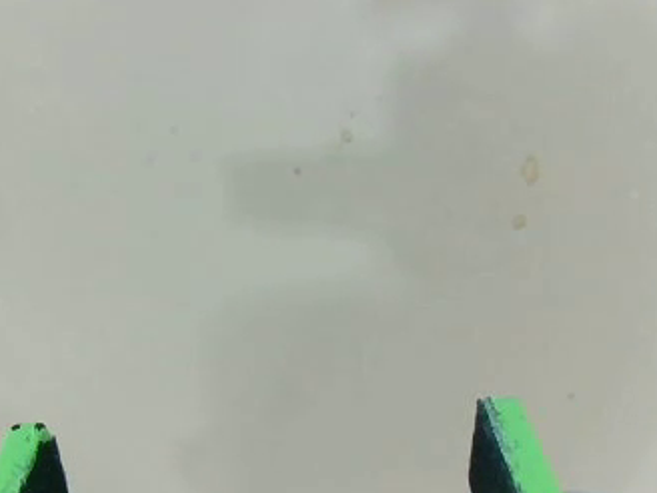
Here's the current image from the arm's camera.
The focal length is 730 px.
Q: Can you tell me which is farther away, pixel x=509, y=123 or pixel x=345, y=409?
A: pixel x=345, y=409
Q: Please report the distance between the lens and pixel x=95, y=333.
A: 13.7 inches
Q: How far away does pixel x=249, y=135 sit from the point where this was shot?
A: 12.0 inches
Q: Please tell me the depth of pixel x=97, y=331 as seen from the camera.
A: 13.6 inches
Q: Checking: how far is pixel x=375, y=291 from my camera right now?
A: 12.7 inches
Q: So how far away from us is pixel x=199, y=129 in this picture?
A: 12.1 inches
